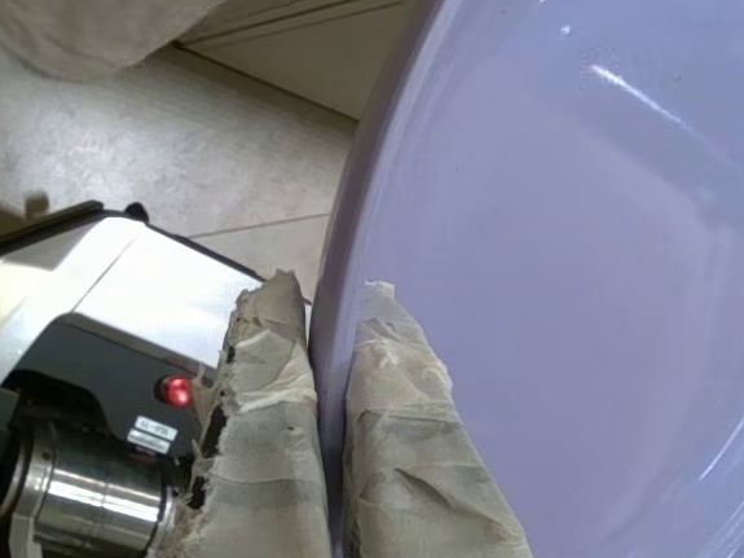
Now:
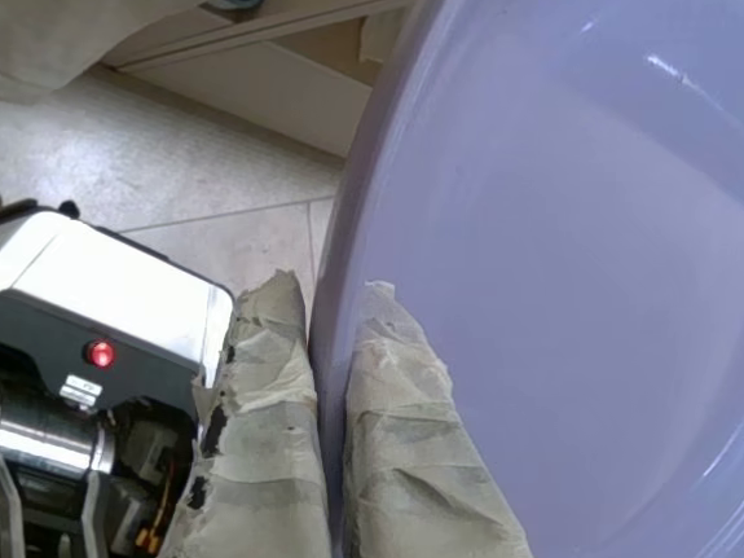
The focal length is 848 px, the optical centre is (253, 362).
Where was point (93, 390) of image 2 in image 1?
[167, 434]
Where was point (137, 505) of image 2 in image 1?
out of view
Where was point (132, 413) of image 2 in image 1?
hidden
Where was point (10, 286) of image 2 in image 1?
[72, 310]
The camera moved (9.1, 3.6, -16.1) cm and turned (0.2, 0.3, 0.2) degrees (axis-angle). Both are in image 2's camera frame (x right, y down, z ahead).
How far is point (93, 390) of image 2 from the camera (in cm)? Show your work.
Match in image 1: (167, 434)
Lens distortion: small
Without the rotation = (167, 434) rotated by (-0.2, -0.3, -0.2) degrees = (163, 437)
Shift in x = 163 - 93 = 70 px
Pixels from centre = 163 - 253 = -90 px
Depth = (focal length · move right - pixels from centre · move ahead) / shift = (848 · 9.1 - (-90) · (-16.1)) / 70 = (7716.8 - 1449) / 70 = 6267.8 / 70 = 89.5 cm
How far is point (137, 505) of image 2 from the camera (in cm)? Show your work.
Match in image 1: out of view, so can't triangulate
Depth by eye ≈ 100.8 cm
